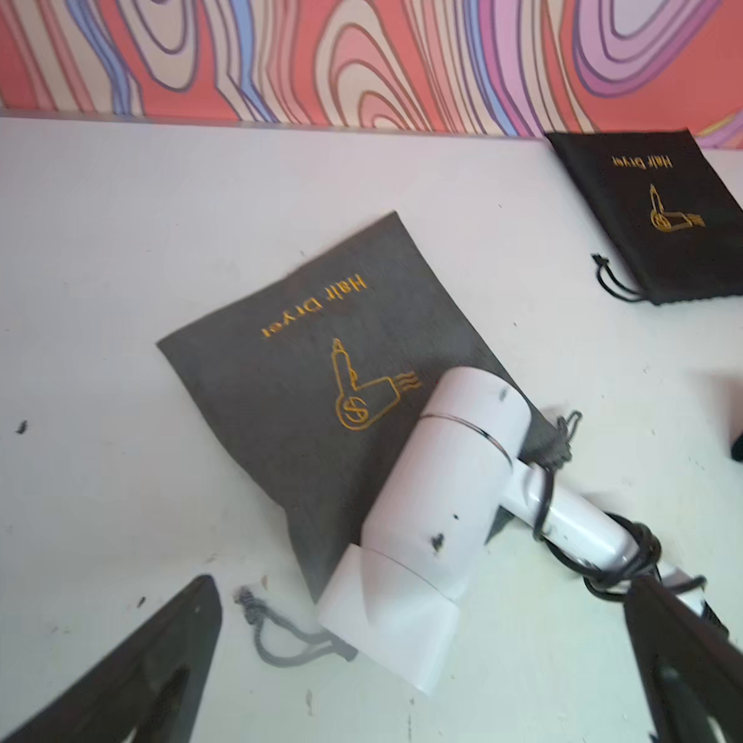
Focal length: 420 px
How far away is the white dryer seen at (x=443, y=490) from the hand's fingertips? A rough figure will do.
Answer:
The white dryer seen at (x=443, y=490) is 13 cm away.
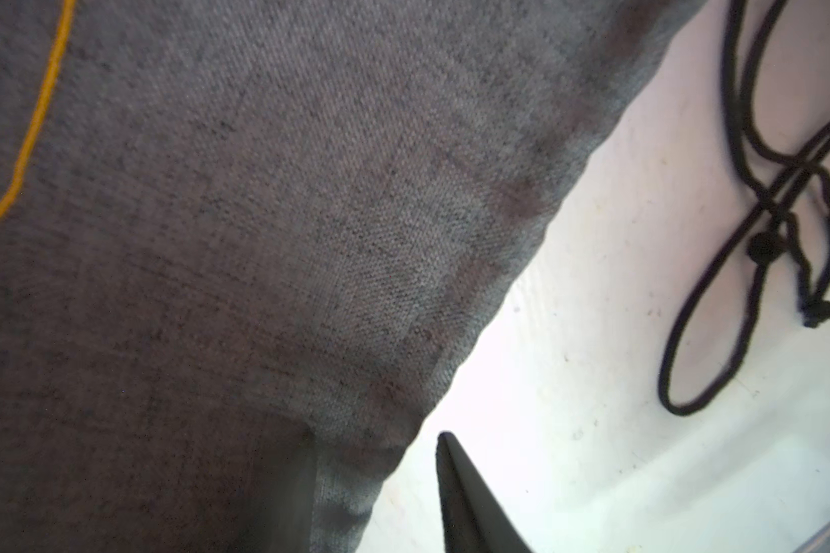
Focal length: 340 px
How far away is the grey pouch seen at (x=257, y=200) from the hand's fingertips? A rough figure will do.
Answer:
The grey pouch seen at (x=257, y=200) is 7 cm away.
